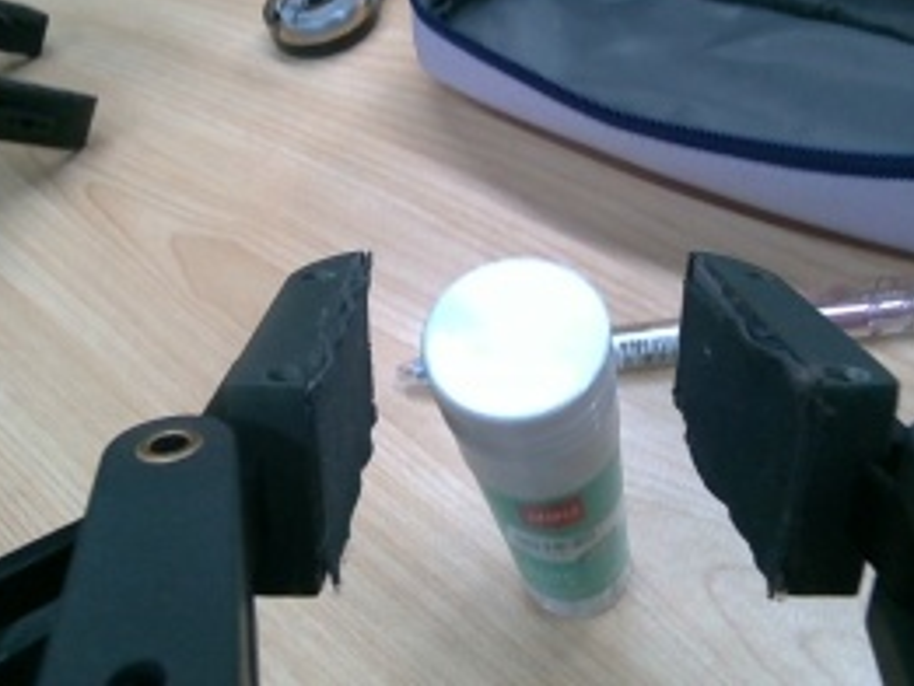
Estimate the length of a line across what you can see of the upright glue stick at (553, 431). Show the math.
Real span ≈ 2.0 cm
Edges: (473, 469), (616, 403)
Span in pixels = √((616 − 473)² + (469 − 403)²) = 157 px
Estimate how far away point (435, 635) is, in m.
0.170
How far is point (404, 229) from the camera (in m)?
0.253
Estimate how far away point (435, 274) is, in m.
0.238
